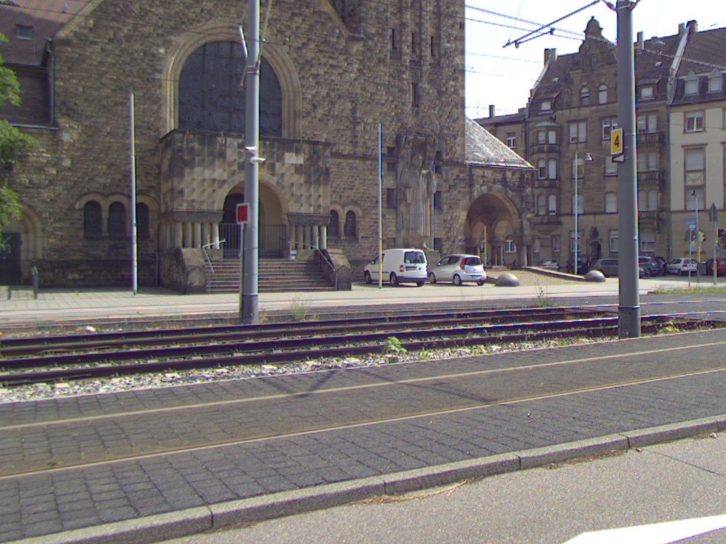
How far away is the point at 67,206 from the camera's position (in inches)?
1309

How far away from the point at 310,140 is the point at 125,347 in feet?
80.2

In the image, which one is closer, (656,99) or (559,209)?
(656,99)

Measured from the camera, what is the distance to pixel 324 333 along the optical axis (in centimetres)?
1229

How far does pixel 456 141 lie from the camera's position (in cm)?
4221

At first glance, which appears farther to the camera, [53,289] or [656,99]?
[656,99]

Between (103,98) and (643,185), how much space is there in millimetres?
50689

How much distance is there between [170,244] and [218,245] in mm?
2156

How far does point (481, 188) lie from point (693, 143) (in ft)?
96.2

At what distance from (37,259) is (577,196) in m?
52.7

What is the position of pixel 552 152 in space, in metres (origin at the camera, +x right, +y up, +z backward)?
(19.76, 11.94, -71.53)

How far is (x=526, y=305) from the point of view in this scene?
17.9 metres

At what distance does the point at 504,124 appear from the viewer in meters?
75.4

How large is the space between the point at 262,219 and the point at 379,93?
9899 millimetres

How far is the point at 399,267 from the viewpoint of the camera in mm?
35041

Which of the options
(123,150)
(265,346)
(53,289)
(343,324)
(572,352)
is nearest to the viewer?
(572,352)

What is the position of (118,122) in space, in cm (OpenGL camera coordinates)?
(-1133, 675, -3408)

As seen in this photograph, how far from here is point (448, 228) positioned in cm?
4207

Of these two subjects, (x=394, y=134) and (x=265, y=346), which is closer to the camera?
(x=265, y=346)

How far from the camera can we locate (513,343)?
11.0m

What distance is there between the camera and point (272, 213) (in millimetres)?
36713

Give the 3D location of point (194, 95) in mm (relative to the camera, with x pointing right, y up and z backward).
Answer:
(-8376, 8560, -36221)

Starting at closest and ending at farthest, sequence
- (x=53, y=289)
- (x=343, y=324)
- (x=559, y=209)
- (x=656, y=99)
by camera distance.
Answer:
(x=343, y=324) → (x=53, y=289) → (x=656, y=99) → (x=559, y=209)
